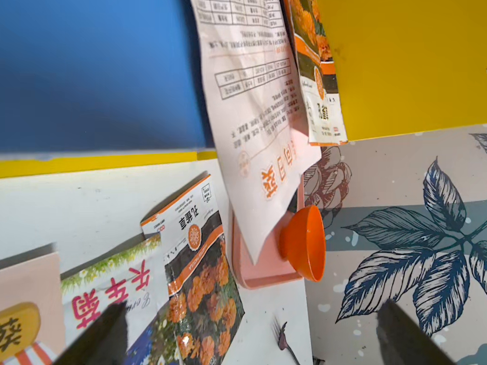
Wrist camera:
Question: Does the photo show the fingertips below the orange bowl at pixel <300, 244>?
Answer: Yes.

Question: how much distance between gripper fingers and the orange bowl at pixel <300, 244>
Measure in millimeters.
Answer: The orange bowl at pixel <300, 244> is located 407mm from the end effector's fingertips.

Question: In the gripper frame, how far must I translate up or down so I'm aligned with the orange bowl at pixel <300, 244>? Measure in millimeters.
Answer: For the arm to point straight at the orange bowl at pixel <300, 244>, its up/down shift in the gripper's own frame is 268mm down.

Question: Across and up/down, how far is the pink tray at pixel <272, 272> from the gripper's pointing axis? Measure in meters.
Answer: To center the pink tray at pixel <272, 272> on the tool axis, the gripper moves 0.030m right and 0.303m down.

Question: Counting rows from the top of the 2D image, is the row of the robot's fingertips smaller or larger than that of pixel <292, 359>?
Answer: The row number is smaller for the robot's fingertips.

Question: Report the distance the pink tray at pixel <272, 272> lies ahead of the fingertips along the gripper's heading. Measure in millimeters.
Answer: Counting only the direction the gripper points, the pink tray at pixel <272, 272> is ahead of the jaw tips by 280mm.

